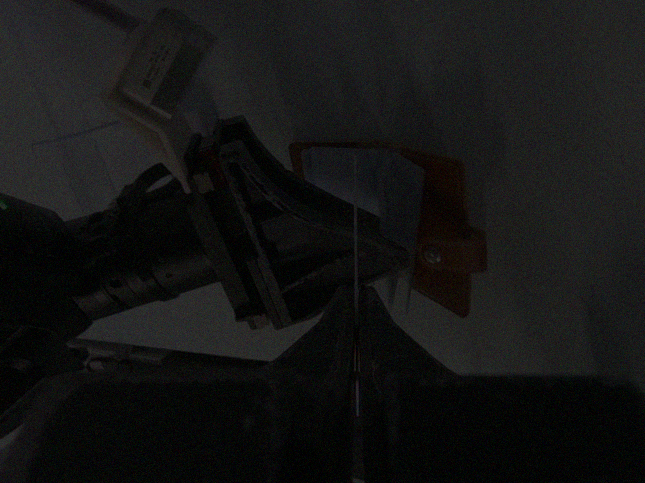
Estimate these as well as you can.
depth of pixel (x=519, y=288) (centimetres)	28.2
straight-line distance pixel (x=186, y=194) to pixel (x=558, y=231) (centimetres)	21.3
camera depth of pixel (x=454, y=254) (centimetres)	26.7
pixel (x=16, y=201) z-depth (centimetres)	18.4
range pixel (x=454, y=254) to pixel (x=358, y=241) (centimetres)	6.9
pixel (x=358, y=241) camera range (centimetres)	24.1
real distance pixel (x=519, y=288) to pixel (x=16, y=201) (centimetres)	27.8
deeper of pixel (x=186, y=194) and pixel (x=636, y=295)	pixel (x=636, y=295)
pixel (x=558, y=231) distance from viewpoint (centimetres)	25.4
